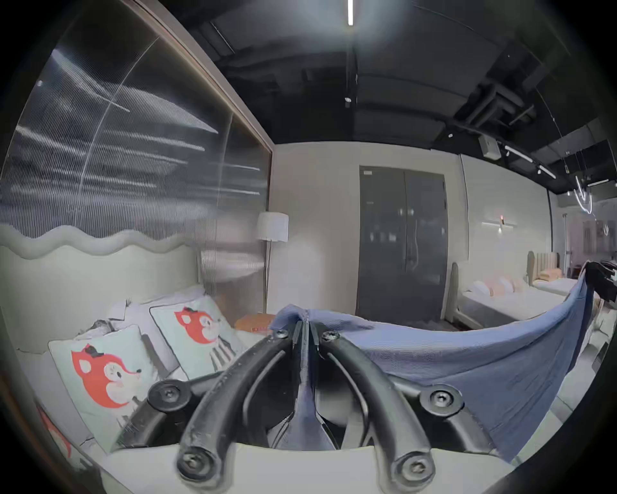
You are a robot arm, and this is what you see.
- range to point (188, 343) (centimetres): 61
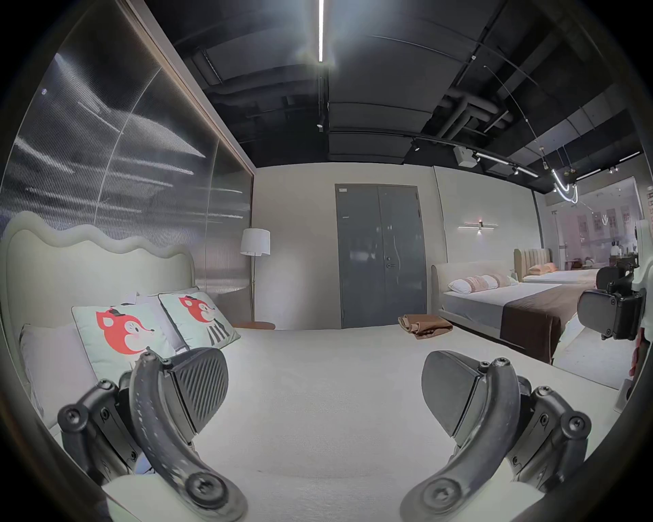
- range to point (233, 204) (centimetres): 237
